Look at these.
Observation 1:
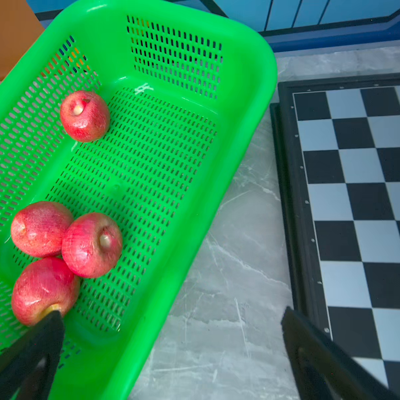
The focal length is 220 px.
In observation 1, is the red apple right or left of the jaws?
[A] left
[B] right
[A]
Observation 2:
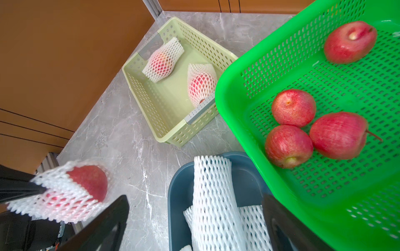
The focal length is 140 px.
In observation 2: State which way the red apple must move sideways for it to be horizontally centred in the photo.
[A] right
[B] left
[B]
